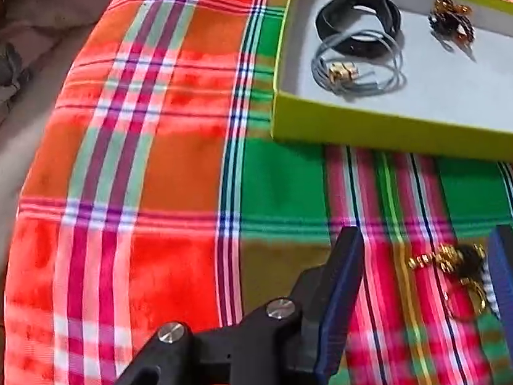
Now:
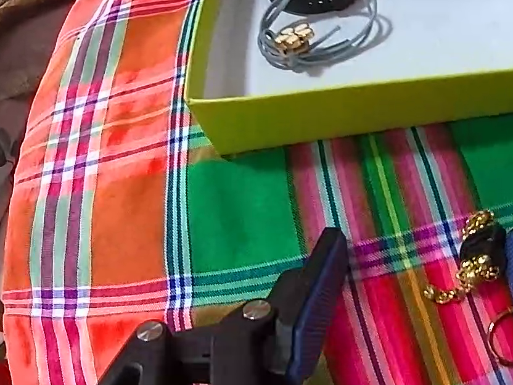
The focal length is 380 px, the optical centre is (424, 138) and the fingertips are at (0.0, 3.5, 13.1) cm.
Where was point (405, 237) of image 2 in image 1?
[399, 224]
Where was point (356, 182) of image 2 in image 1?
[370, 180]
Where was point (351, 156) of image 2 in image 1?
[369, 162]
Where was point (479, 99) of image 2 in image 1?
[460, 144]
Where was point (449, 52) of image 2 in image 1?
[442, 109]
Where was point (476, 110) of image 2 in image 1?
[457, 152]
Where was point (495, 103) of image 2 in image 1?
[470, 150]
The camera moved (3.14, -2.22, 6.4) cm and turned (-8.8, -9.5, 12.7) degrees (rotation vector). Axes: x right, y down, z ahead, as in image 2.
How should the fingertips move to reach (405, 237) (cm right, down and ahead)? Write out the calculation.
In image 1: (399, 224)
Lens distortion: small
Without the rotation = (399, 224) rotated by (8.8, 9.5, -12.7) degrees = (474, 161)
Shift in y = 161 - 237 = -76 px
Pixels from centre = 161 - 138 = 23 px
Depth = (focal length · move down - pixels from centre · move ahead) / shift = (380 · (-2.22) - 23 · 6.4) / (-76) = (-843.6 - 147.2) / (-76) = -990.8 / (-76) = 13.0 cm
Right of the camera = (x - centre x) · depth / focal length = (405 - 424) · 13.0 / 380 = -0.7 cm
Down from the camera = (y - centre y) · depth / focal length = (237 - 138) · 13.0 / 380 = 3.4 cm
Offset = (right, down, depth) - fingertips = (-0.7, 3.4, 13.0) - (0.0, 3.5, 13.1) = (-0.7, -0.1, -0.1) cm
Would the fingertips close on that exact spot? yes
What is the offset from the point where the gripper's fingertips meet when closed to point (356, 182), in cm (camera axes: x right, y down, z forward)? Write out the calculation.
In image 1: (370, 180)
Lens distortion: small
Without the rotation = (370, 180) rotated by (8.8, 9.5, -12.7) degrees = (437, 125)
Shift in x = 437 - 356 = 81 px
Pixels from centre = 437 - 424 = 13 px
Depth = (focal length · move right - pixels from centre · move ahead) / shift = (380 · 3.14 - 13 · 6.4) / 81 = (1193.2 - 83.2) / 81 = 1110 / 81 = 13.7 cm
Right of the camera = (x - centre x) · depth / focal length = (356 - 424) · 13.7 / 380 = -2.5 cm
Down from the camera = (y - centre y) · depth / focal length = (182 - 138) · 13.7 / 380 = 1.6 cm
Offset = (right, down, depth) - fingertips = (-2.5, 1.6, 13.7) - (0.0, 3.5, 13.1) = (-2.5, -1.9, 0.6) cm
Would the fingertips close on that exact spot? maybe
